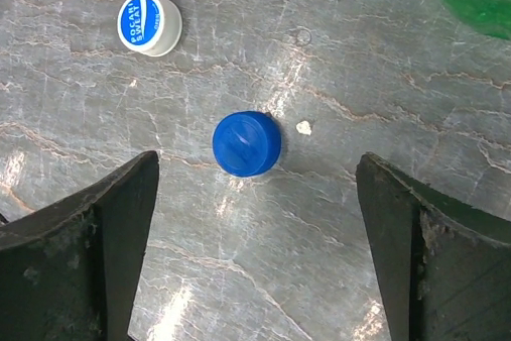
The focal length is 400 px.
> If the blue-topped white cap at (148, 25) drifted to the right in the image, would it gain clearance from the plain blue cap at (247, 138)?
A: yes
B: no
B
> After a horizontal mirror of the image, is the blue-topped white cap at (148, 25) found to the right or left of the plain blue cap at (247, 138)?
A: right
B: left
A
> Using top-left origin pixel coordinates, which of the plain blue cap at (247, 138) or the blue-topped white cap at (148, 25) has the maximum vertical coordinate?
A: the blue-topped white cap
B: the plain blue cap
B
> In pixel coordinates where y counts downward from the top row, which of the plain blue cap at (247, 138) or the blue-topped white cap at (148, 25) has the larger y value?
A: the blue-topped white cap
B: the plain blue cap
B
